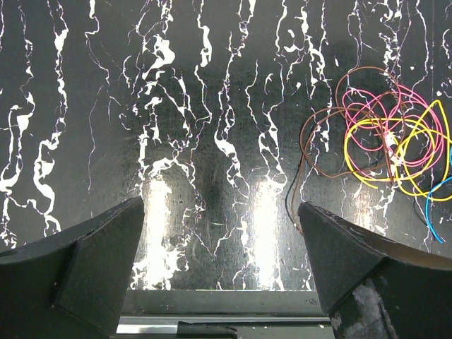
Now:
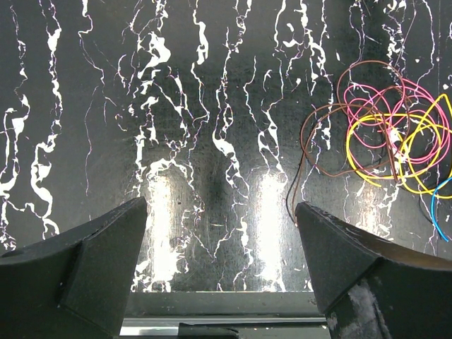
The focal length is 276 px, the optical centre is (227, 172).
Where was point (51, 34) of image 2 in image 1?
[58, 34]
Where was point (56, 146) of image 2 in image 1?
[60, 143]
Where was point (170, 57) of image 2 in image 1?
[174, 59]
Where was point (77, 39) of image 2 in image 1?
[83, 40]
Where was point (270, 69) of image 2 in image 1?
[271, 73]
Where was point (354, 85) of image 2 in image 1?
[352, 89]
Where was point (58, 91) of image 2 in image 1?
[63, 90]
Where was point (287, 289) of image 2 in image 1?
[286, 288]
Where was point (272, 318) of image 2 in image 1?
[270, 317]
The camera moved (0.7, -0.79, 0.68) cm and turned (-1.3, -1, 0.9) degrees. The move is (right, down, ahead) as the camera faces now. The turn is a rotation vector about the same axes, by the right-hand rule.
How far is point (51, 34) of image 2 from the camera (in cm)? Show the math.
Same point in image 1: (58, 34)
Lens distortion: small
Corrected for the turn = (58, 34) rotated by (1.3, 1, -0.9) degrees = (60, 30)
Shift in x = 60 - 51 = 9 px, too small to triangulate
Depth by eye ≈ 32.6 cm
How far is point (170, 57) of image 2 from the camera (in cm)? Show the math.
Same point in image 1: (174, 59)
Lens distortion: small
Corrected for the turn = (174, 59) rotated by (1.3, 1, -0.9) degrees = (177, 53)
Shift in x = 177 - 170 = 7 px, too small to triangulate
Depth by eye ≈ 33.2 cm
